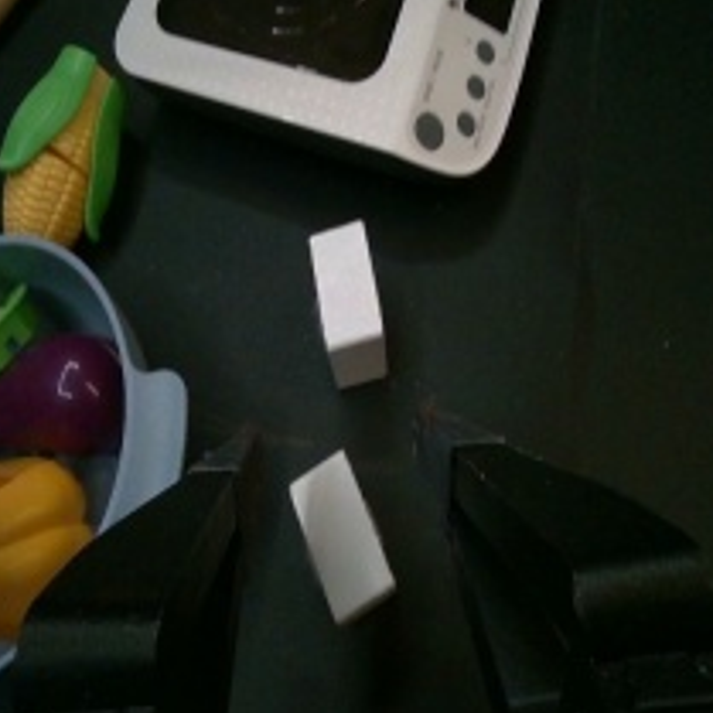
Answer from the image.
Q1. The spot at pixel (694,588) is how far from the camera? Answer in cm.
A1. 7.5 centimeters

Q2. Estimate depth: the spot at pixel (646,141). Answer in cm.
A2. 24.4 centimeters

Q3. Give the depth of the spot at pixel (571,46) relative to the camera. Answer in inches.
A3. 10.3 inches

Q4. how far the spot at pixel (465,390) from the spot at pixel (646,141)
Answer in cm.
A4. 12.1 centimeters

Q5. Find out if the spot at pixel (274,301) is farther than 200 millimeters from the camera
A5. yes

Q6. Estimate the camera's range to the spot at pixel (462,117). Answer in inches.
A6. 8.9 inches

